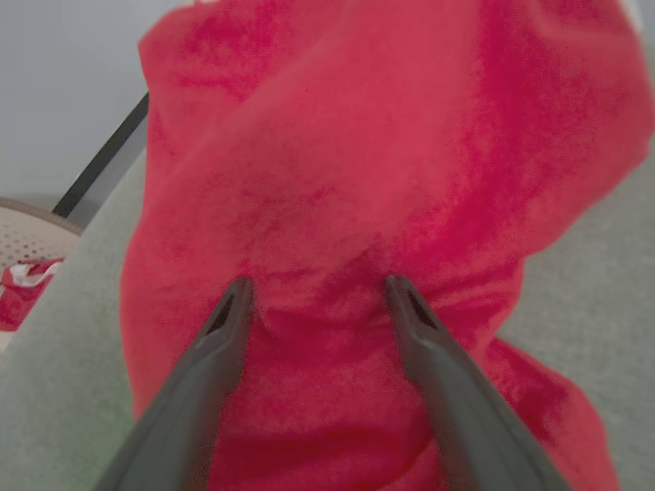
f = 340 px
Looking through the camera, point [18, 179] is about 0.42 meters away.
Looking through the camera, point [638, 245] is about 0.16 meters away.
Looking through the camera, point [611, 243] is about 0.16 meters away.
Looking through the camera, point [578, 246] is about 0.16 meters away.
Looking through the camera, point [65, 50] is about 0.40 meters away.
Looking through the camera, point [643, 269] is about 0.15 meters away.
